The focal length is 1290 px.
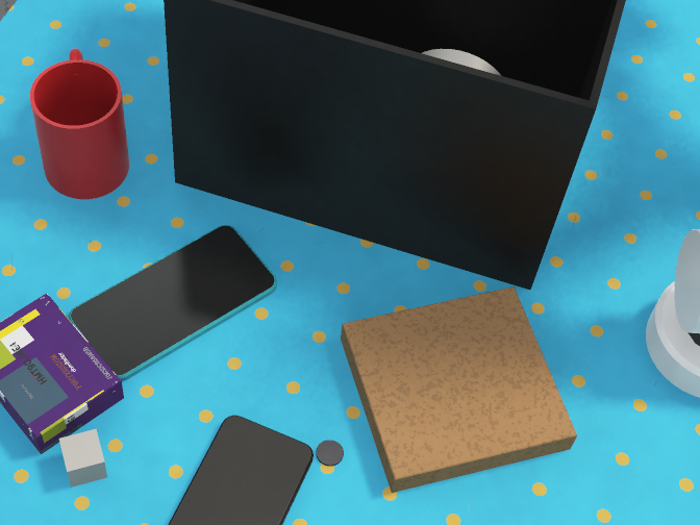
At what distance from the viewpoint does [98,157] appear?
1.00 metres

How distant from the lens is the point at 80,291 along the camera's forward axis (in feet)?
3.25

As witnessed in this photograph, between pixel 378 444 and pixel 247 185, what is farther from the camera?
pixel 247 185

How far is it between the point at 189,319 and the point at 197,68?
18.9cm

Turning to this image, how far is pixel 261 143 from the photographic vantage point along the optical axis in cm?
97.5

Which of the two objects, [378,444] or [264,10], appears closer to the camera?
[264,10]

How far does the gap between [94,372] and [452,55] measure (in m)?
0.38

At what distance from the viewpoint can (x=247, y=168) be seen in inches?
39.62

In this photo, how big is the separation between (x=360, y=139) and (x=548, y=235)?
15.7cm

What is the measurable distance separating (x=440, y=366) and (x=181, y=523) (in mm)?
219

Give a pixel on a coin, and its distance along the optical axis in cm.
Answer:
[329,452], 92.9 cm

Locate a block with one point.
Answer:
(83,457)

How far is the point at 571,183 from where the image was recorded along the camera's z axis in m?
1.08

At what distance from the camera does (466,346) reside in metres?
0.96

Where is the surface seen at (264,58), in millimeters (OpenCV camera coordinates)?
(-60, -142, 897)

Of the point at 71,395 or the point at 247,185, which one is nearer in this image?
the point at 71,395

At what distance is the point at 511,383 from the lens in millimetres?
946

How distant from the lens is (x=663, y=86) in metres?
1.15

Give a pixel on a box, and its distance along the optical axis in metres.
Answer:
[44, 372], 0.918 metres

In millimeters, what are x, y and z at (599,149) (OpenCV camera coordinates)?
(213, -96, 1106)
